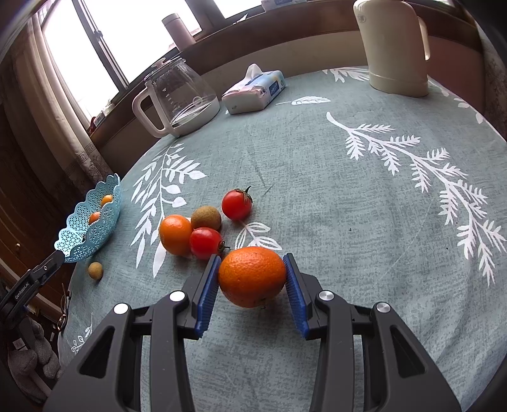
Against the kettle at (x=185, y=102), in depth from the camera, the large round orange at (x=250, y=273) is closer.
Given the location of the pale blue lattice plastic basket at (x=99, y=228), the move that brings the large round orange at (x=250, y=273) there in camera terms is 9.2 inches left, 0.2 inches up and 5.3 inches forward.
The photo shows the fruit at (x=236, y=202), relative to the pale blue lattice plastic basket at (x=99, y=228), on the right.
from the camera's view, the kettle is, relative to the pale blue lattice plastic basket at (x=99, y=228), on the right.
